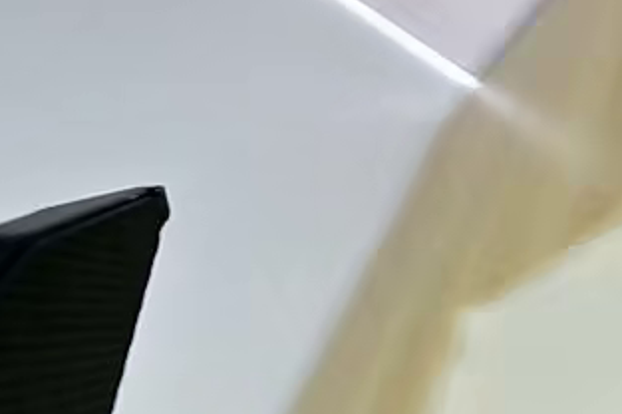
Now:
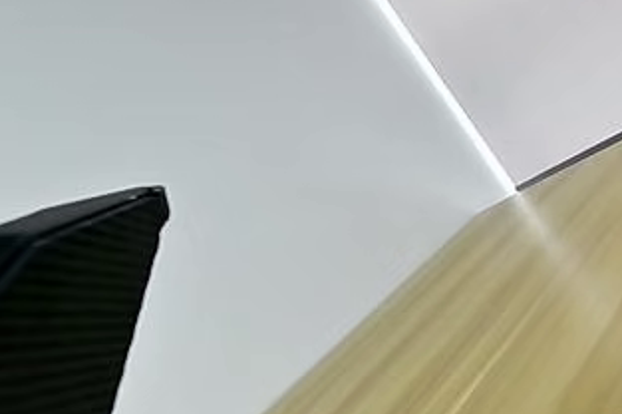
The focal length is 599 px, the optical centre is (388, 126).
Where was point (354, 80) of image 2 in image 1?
[276, 36]
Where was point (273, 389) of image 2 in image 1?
[308, 357]
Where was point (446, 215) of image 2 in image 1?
[417, 132]
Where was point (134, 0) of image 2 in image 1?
[10, 38]
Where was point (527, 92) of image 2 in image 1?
out of view
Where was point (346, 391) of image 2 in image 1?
[377, 330]
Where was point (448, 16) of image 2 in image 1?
out of view
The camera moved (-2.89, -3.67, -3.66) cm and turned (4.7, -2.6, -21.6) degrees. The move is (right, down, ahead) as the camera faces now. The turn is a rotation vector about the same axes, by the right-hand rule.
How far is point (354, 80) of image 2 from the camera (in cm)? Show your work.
In image 1: (276, 36)
Lens distortion: small
With the camera's turn undone = (276, 36) rotated by (-4.7, 2.6, 21.6) degrees = (335, 56)
Shift in y = 56 - 80 = -24 px
Pixels from centre = 56 - 126 = -70 px
Depth = (focal length * move down - pixels from centre * move ahead) / shift = (599 * (-3.67) - (-70) * (-3.66)) / (-24) = (-2198.33 - 256.2) / (-24) = -2454.53 / (-24) = 102.3 cm
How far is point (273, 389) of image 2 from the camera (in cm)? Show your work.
In image 1: (308, 357)
Lens distortion: small
With the camera's turn undone = (308, 357) rotated by (-4.7, 2.6, 21.6) degrees = (242, 370)
Shift in x = 242 - 273 = -31 px
Pixels from centre = 242 - 388 = -146 px
Depth = (focal length * move right - pixels from centre * move ahead) / shift = (599 * (-2.89) - (-146) * (-3.66)) / (-31) = (-1731.11 - 534.36) / (-31) = -2265.47 / (-31) = 73.1 cm
